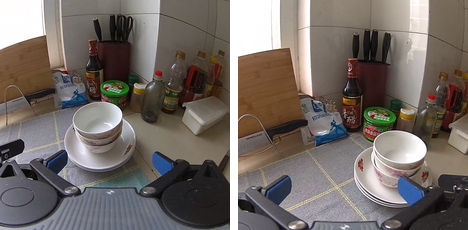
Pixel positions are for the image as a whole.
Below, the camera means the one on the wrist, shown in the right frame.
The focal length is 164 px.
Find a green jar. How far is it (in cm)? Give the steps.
Pixel: (379, 122)
Edges: (363, 123), (393, 125)
Size in pixels = √((393 - 363)² + (125 - 123)²) = 30 px
Actual size ≈ 9.4 cm
Distance = focal length · actual size / size in pixels = 164 · 9.4 / 30 = 51.4 cm
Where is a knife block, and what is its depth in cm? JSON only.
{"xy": [373, 83], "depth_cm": 52.2}
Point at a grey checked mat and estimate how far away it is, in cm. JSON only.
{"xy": [313, 172], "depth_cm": 40.1}
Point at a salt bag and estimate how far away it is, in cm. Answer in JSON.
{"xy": [323, 124], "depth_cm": 49.2}
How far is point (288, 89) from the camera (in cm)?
43.9
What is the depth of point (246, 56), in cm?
34.4
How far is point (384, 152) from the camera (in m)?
0.34
